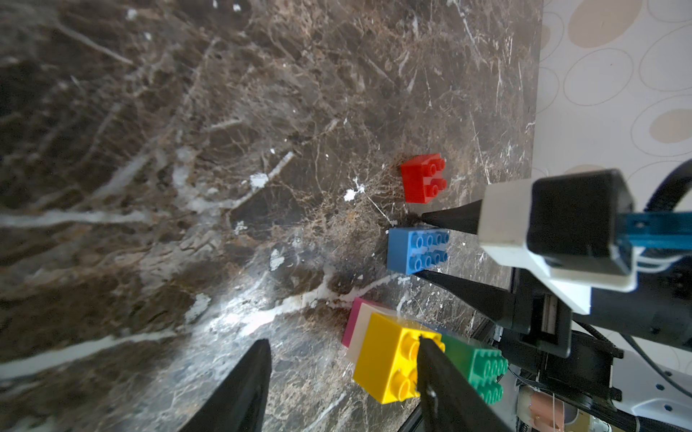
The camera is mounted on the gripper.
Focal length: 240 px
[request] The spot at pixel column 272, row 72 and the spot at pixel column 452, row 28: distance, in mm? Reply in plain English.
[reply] A straight line from the spot at pixel column 272, row 72 to the spot at pixel column 452, row 28 would be 223 mm long.
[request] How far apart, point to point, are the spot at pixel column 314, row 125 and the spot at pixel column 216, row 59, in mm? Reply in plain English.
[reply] In the real scene, the spot at pixel column 314, row 125 and the spot at pixel column 216, row 59 are separated by 54 mm, point to point.
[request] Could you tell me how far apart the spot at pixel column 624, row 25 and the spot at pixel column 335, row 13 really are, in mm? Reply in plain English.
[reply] Taking depth into account, the spot at pixel column 624, row 25 and the spot at pixel column 335, row 13 are 715 mm apart.
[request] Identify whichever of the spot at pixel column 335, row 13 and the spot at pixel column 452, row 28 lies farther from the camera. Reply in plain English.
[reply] Between the spot at pixel column 452, row 28 and the spot at pixel column 335, row 13, the one that lies farther from the camera is the spot at pixel column 452, row 28.
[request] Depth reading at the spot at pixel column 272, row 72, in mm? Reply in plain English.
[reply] Measured from the camera, the spot at pixel column 272, row 72 is 119 mm away.
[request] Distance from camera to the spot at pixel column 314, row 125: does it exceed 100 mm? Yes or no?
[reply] yes
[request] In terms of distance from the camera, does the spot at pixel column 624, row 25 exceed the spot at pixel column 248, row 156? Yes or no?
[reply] yes
